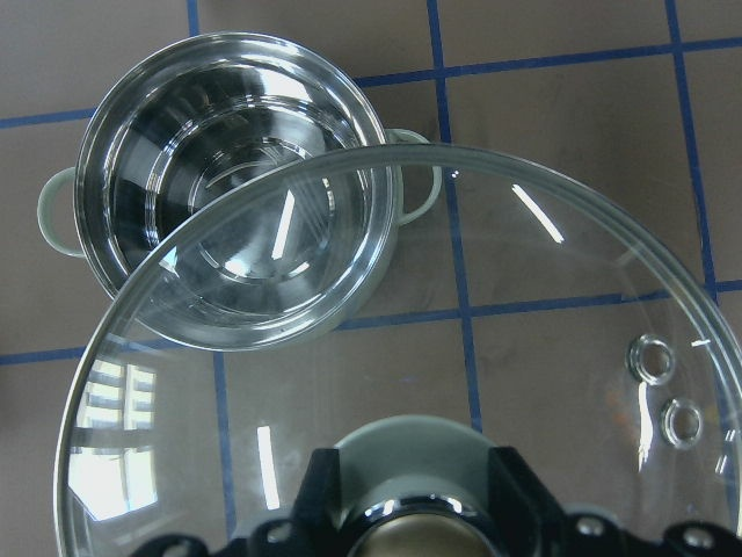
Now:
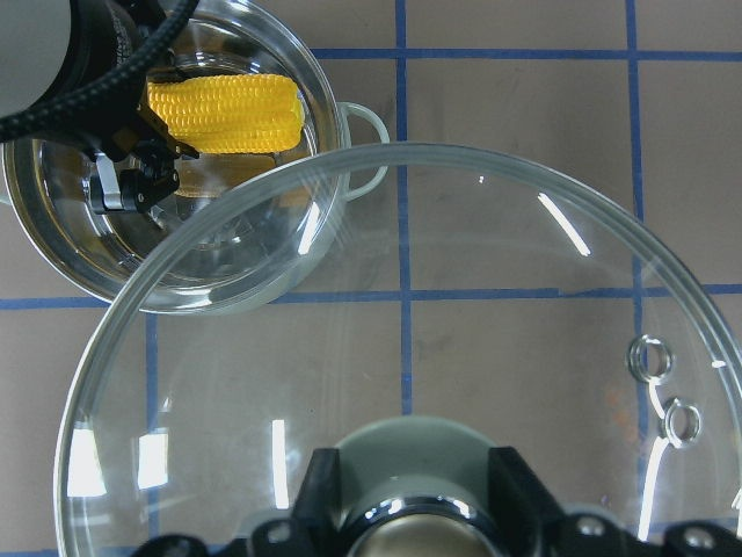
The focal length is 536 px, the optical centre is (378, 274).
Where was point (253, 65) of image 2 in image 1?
[301, 102]
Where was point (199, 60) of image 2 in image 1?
[249, 102]
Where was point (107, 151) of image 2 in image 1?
moved
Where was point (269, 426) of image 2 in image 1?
hidden
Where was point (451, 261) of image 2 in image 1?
[509, 275]
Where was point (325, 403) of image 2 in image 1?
hidden
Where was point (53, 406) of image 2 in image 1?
hidden
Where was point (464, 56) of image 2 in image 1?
[503, 68]
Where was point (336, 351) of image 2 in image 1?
[402, 374]
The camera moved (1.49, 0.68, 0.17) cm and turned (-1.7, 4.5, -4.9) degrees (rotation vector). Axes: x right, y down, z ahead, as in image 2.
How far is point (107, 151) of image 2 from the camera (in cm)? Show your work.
Same point in image 1: it moved, so can't triangulate
Depth by eye ≈ 26.5 cm
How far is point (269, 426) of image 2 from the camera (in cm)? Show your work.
Same point in image 1: hidden, so can't triangulate
Depth by eye ≈ 47.5 cm
